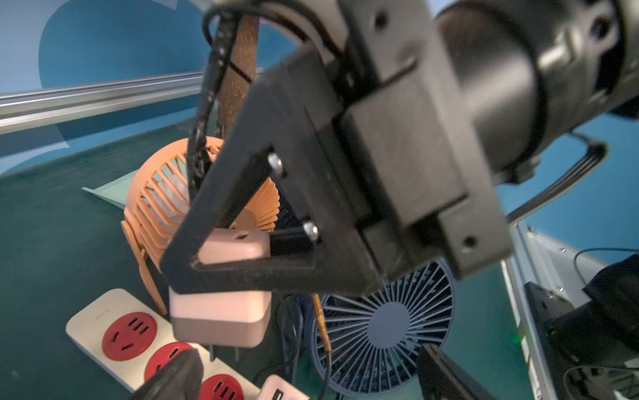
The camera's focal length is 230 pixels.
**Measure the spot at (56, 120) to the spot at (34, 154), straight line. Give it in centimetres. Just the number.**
5.2

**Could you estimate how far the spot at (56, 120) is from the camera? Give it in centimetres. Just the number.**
28.5

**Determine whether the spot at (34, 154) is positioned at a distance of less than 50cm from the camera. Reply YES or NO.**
YES.

